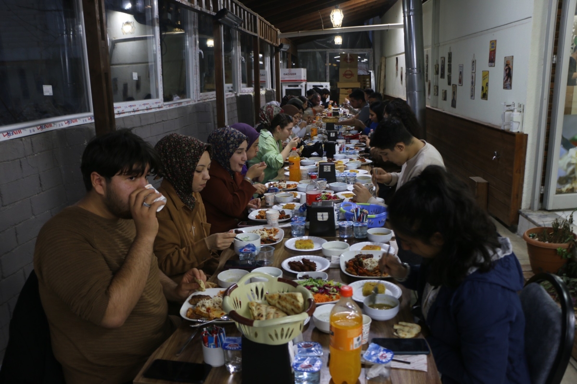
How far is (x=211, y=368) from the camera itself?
1.48 meters

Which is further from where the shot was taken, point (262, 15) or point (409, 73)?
point (262, 15)

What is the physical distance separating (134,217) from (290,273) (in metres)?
0.84

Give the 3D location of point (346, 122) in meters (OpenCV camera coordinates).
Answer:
(1.08, -1.29, 8.38)

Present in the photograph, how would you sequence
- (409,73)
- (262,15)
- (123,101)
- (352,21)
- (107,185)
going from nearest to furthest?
(107,185) → (123,101) → (409,73) → (262,15) → (352,21)

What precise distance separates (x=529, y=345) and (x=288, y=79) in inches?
486

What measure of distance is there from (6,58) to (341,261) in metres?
2.34

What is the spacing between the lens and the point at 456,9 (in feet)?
24.3

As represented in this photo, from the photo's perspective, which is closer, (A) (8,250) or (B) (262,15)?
(A) (8,250)

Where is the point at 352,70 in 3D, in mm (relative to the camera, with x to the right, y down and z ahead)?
(2656, -5082, 18953)

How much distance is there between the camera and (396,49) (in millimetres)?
13609

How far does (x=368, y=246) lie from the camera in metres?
2.43

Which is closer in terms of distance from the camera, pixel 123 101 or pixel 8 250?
pixel 8 250

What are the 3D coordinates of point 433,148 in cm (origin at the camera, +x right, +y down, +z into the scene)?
(106, -32, 333)

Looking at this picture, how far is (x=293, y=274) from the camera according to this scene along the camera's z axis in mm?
2199

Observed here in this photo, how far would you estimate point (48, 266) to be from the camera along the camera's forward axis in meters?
1.53

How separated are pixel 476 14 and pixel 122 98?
16.6 feet

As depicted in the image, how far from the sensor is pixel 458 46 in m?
7.44

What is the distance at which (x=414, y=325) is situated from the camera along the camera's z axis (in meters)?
1.66

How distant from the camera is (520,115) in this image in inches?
195

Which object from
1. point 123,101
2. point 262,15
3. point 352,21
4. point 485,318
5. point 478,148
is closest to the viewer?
point 485,318

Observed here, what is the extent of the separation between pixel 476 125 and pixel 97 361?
5.93m

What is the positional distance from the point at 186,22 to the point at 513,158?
15.0ft
